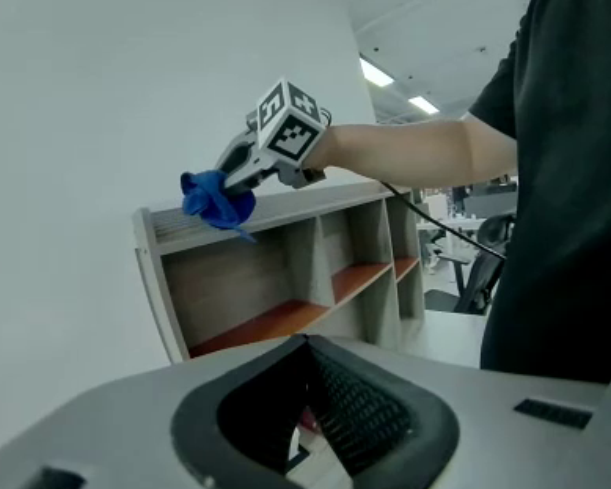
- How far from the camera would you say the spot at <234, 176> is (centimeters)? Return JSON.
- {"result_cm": 33.3}
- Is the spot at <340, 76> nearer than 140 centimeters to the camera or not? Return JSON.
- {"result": true}
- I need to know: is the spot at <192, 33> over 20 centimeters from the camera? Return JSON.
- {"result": true}
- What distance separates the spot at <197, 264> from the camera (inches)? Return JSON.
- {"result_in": 16.9}
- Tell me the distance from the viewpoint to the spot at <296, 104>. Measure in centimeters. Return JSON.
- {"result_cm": 25.0}
